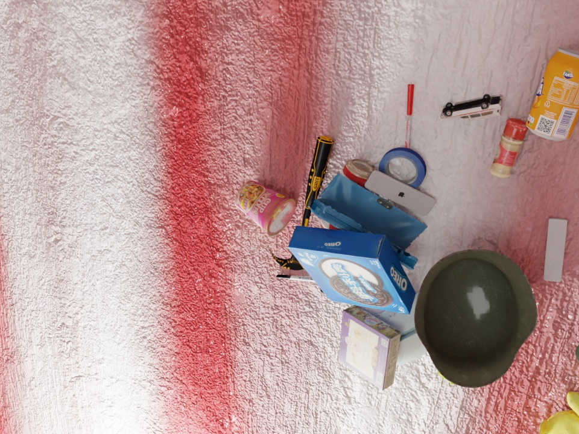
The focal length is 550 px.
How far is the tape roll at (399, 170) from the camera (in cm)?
110.8
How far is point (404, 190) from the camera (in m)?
1.107
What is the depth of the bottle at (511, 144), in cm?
101.6
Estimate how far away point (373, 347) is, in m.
1.239
